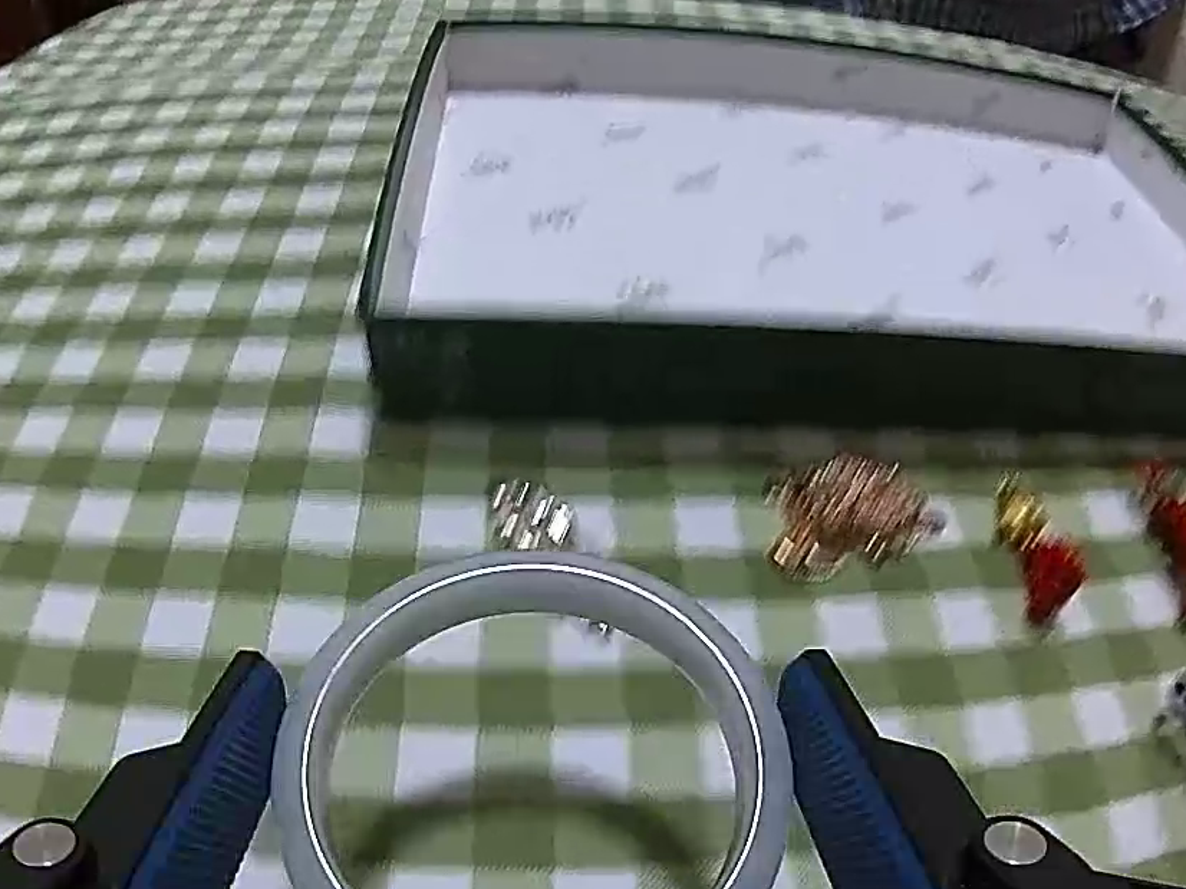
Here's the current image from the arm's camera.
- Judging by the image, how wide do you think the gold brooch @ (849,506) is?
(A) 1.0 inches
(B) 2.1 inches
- A
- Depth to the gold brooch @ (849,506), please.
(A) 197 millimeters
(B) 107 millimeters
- A
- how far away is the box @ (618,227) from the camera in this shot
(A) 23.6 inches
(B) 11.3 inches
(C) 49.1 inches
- B
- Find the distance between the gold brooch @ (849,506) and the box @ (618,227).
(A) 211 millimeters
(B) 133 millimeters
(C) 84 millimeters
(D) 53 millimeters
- B
